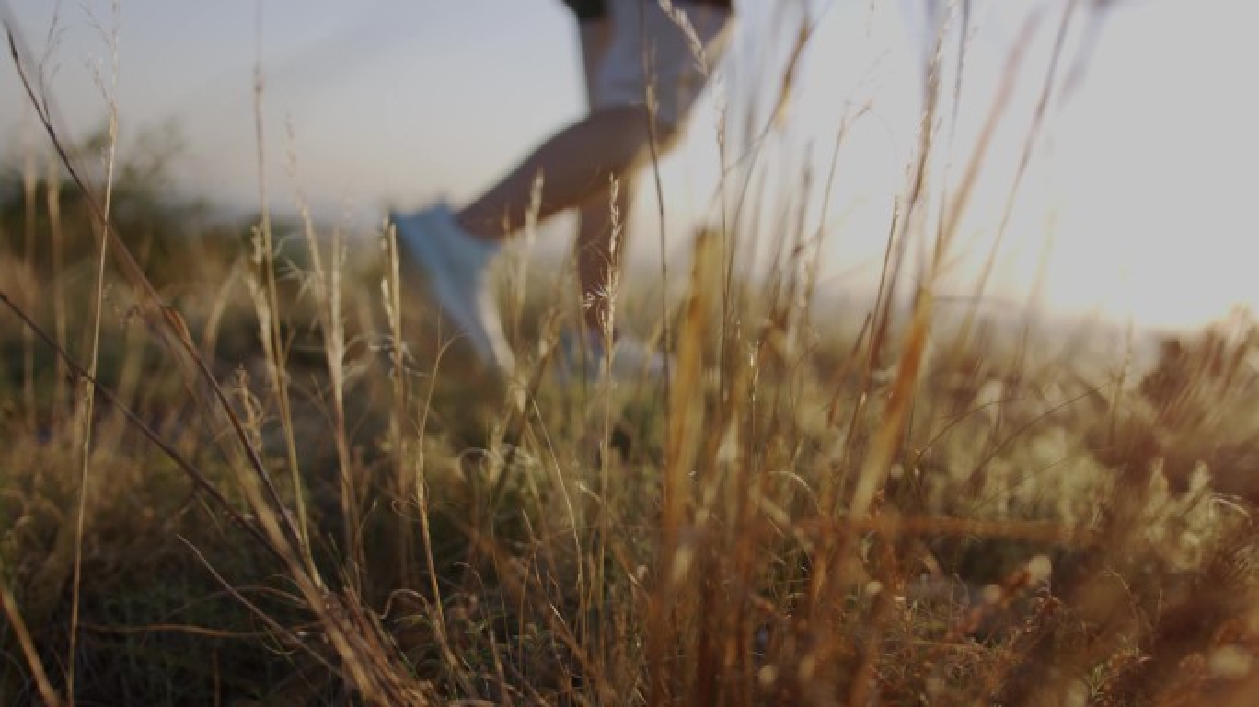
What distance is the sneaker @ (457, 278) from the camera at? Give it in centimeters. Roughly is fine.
about 255 cm
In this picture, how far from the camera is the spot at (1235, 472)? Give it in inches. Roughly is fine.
about 65 in
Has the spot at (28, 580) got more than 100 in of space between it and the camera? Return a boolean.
false
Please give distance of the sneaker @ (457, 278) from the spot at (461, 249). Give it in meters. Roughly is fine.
about 0.04 m
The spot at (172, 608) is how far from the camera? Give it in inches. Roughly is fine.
about 72 in
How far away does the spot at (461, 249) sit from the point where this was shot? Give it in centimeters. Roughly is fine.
about 254 cm
